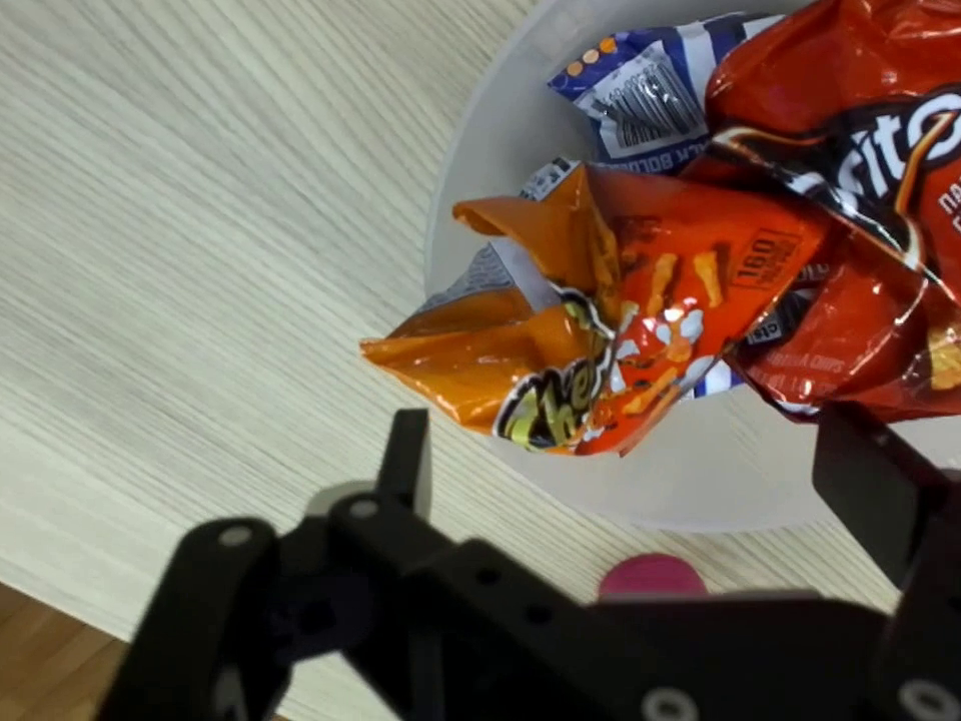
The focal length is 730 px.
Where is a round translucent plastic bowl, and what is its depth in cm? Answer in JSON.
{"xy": [714, 477], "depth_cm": 32.6}
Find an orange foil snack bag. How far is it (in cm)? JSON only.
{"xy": [629, 271], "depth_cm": 18.0}
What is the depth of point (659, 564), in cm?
37.8
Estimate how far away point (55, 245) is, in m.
0.294
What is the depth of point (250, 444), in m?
0.341
